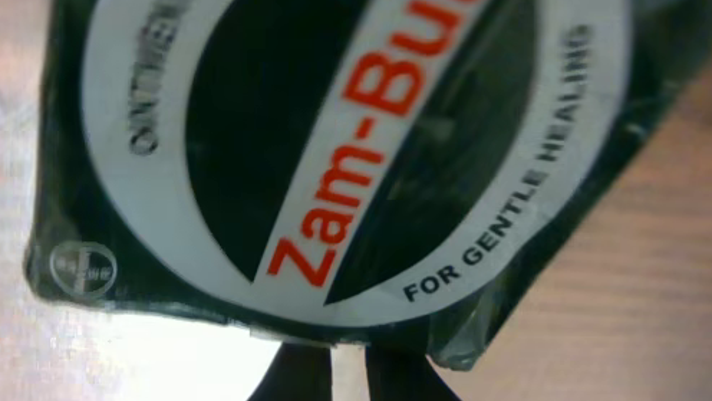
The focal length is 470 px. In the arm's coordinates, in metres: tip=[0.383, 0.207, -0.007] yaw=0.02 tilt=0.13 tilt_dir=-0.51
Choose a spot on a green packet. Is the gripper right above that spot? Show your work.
Green packet: at (365, 82)
Going straight down, the gripper lands at: (327, 317)
Offset right in the image: about 0.002 m
Offset up in the image: about 0.058 m
Image right, in the arm's axes = (cos(yaw), sin(yaw)) = (cos(0.02), sin(0.02)) = (1.000, 0.020)
Image up, in the arm's axes = (-sin(yaw), cos(yaw)) = (-0.020, 1.000)
Move = offset right * image right + offset up * image up = 0.002 * (1.000, 0.020) + 0.058 * (-0.020, 1.000) = (0.001, 0.058) m
New position = tip + move = (0.383, 0.207) + (0.001, 0.058) = (0.384, 0.265) m
Length of the move = sqrt(0.001^2 + 0.058^2) = 0.058 m
Lined up (within 0.02 m)? 0.058 >= 0.02, so no
